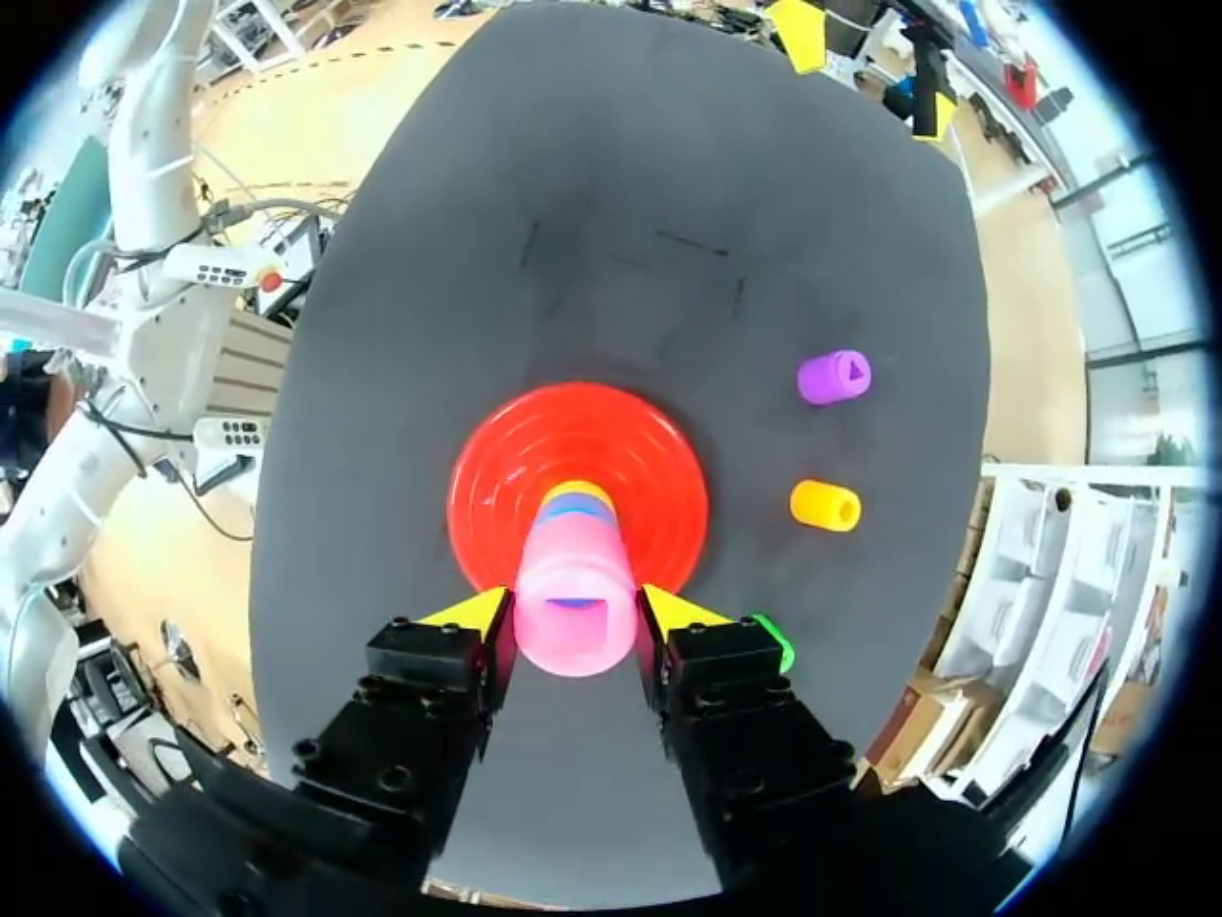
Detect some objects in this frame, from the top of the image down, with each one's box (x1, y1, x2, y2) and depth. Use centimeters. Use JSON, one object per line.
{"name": "purple plastic cup", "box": [796, 350, 873, 405], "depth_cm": 22.6}
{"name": "red plate", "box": [447, 382, 708, 592], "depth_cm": 24.5}
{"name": "yellow plastic cup", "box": [790, 480, 861, 531], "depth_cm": 23.0}

